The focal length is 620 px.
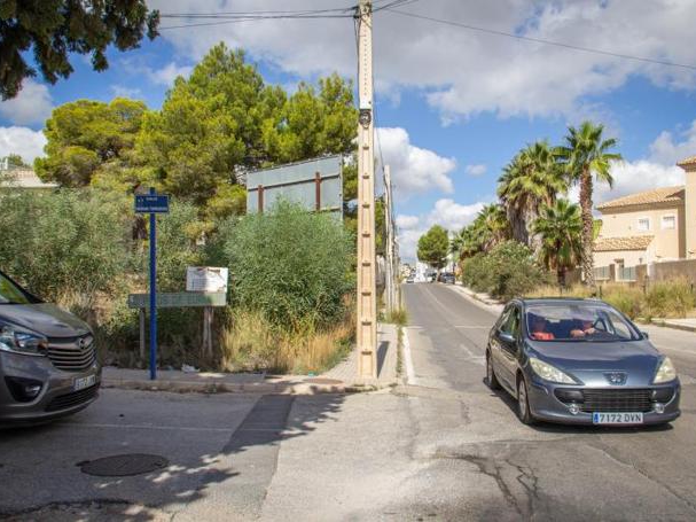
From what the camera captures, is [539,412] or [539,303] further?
[539,303]

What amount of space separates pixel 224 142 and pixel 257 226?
13.0 metres

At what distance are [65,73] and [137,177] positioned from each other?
2124 centimetres

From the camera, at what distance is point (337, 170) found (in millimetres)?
16705

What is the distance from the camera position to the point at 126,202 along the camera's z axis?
813 inches

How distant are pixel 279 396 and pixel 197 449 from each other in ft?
10.1

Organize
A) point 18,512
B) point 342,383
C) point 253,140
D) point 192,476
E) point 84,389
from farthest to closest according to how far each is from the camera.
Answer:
1. point 253,140
2. point 342,383
3. point 84,389
4. point 192,476
5. point 18,512

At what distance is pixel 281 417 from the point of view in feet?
25.6

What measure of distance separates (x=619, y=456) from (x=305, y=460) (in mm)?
2967

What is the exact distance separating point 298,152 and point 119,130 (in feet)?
41.2

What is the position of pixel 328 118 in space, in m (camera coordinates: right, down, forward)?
(-0.86, -6.30, 27.32)

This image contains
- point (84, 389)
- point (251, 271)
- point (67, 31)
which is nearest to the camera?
point (84, 389)

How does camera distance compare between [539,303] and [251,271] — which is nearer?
[539,303]

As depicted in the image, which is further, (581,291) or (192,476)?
(581,291)

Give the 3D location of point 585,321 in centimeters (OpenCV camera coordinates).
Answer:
(312, 80, 809)

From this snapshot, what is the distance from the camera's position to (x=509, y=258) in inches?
1669

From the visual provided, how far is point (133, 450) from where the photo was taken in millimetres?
6018

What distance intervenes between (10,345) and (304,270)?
321 inches

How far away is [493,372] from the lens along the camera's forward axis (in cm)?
957

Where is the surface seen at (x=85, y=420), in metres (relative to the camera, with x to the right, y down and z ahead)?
(-3.06, 1.86, 7.21)

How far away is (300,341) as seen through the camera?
41.2 ft

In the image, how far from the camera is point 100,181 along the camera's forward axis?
23.8m

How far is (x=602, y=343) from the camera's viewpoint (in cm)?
744
